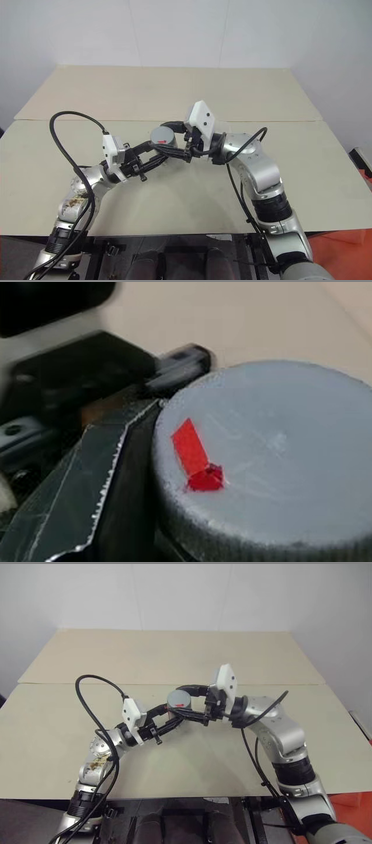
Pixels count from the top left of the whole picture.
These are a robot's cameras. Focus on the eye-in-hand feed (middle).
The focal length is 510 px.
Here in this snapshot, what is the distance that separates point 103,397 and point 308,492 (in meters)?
0.09

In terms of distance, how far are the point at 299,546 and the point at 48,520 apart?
34 millimetres

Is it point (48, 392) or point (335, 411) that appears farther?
point (48, 392)

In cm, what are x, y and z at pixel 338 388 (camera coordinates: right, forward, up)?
(2.9, 9.4, 0.6)

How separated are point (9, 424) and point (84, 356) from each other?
31 mm

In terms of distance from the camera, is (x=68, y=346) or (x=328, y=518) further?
(x=68, y=346)

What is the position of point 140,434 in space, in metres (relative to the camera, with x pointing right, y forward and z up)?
(-0.007, 0.083, -0.002)

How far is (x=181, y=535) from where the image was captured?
0.08 m

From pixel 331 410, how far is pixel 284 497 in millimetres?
22

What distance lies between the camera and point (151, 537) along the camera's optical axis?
8.6 cm

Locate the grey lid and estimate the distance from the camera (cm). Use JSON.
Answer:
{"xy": [284, 459], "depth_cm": 8.3}

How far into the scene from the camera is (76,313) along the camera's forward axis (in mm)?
155

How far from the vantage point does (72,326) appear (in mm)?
160

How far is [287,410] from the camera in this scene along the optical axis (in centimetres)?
9.1

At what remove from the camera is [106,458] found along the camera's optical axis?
7.4 cm

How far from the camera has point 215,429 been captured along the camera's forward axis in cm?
8.9

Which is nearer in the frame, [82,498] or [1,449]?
[82,498]

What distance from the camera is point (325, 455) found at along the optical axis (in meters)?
0.08
